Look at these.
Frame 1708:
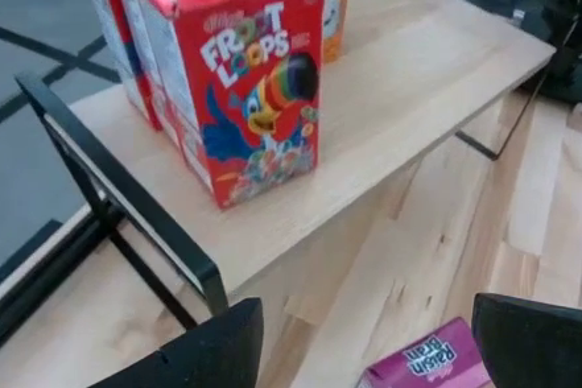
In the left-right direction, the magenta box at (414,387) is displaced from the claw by 3.9 cm to the right.
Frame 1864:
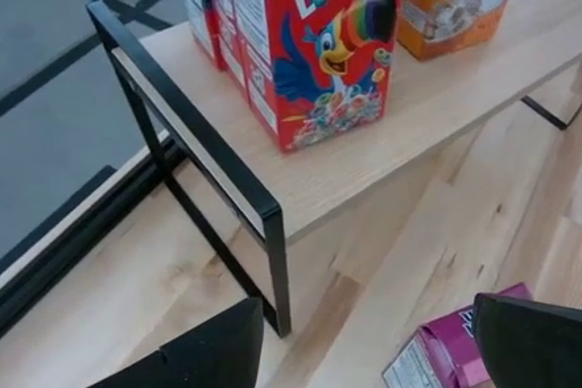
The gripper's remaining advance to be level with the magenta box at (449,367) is 9.6 cm.
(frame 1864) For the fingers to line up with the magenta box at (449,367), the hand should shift 5.5 cm to the right.
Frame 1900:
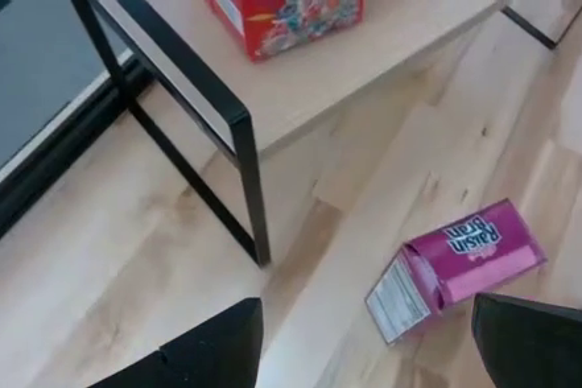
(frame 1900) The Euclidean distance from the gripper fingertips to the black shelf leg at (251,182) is 14.2 cm.
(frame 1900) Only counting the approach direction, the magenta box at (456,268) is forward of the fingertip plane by 10.9 cm.
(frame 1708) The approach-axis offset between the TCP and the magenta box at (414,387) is 10.0 cm.
